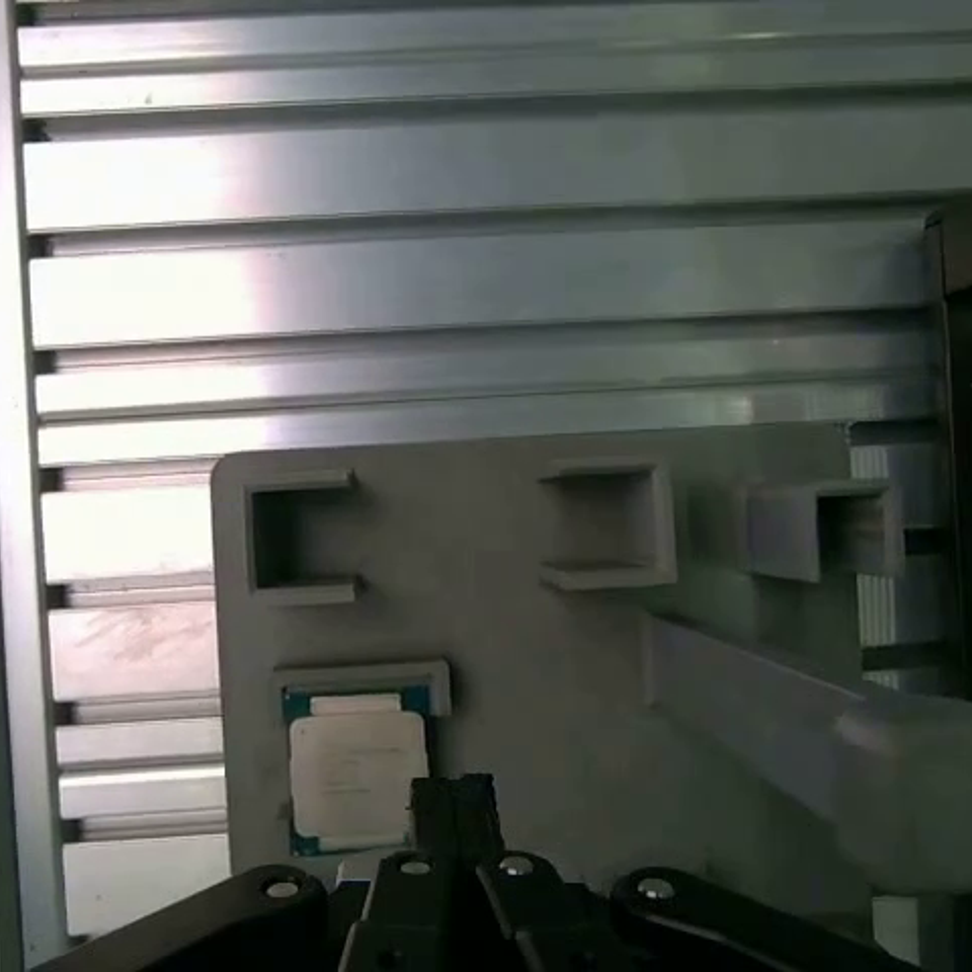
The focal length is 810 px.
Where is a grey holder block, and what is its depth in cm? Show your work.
Pixel: (804, 531)
Edges: (743, 536), (902, 526)
Apparent size = sqrt((902 - 743)^2 + (536 - 526)^2) = 159 px
True size ≈ 4.7 cm
Depth = focal length * true size / apparent size = 810 * 4.7 / 159 = 23.9 cm
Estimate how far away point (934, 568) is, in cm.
28.1
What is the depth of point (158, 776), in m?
0.271
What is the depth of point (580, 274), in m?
0.276
